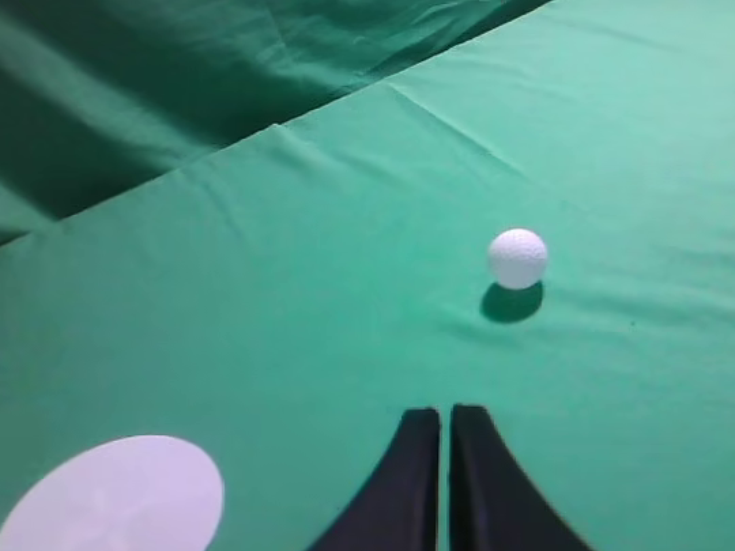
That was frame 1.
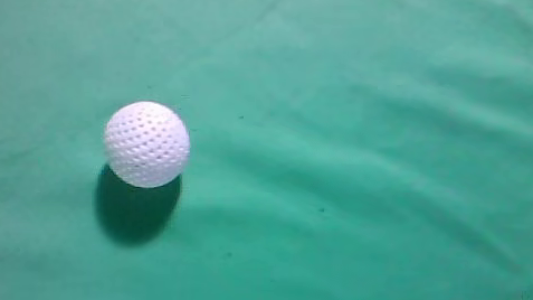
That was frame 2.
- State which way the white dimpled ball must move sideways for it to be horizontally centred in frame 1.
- Left.
